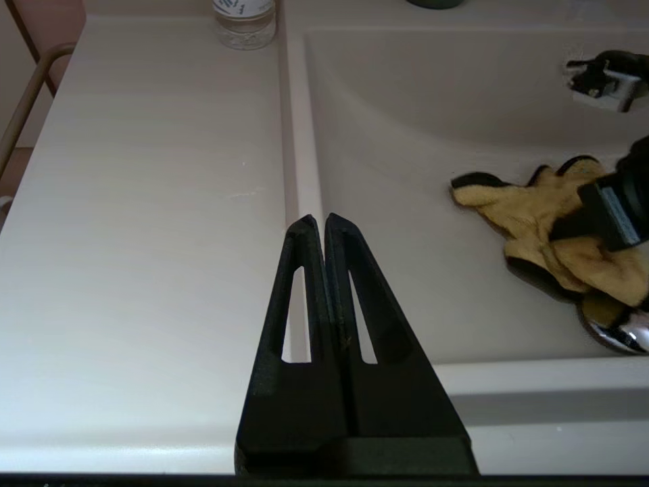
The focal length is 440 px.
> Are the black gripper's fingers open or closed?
Closed, or nearly so
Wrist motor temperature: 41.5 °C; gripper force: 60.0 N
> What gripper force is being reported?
60.0 N
> I'd like the distance from the camera to the mustard-yellow towel at (531, 210). (in metres)
The mustard-yellow towel at (531, 210) sits about 0.419 m away.
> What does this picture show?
A black gripper points over a white counter beside a sink that has a tan and black glove-like item lying in it, with a clear container at the top edge.
